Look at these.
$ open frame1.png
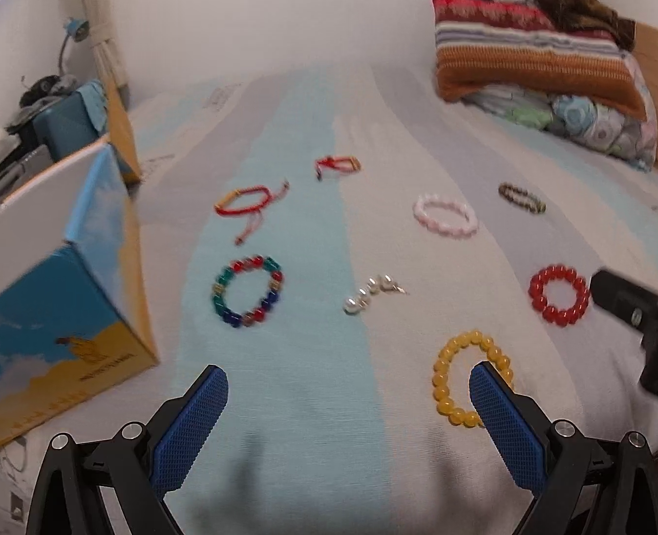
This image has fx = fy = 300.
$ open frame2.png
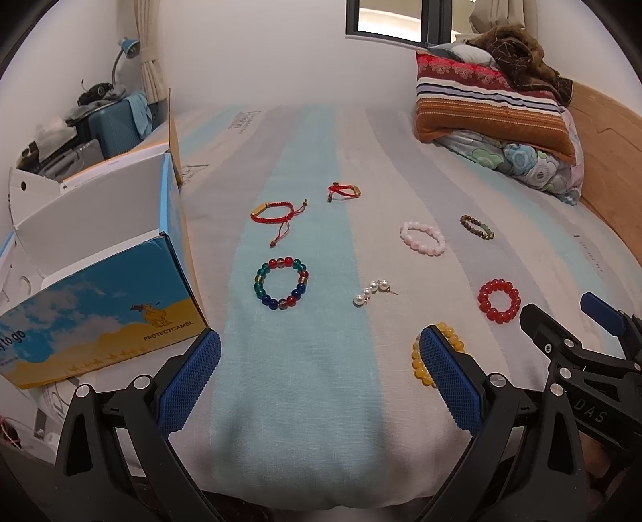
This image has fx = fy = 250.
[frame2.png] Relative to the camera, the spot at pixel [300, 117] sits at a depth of 90.6 cm.
